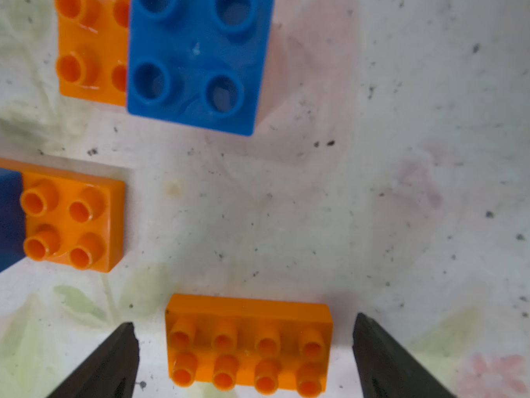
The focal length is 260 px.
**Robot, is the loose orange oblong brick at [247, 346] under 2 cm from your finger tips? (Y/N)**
Y

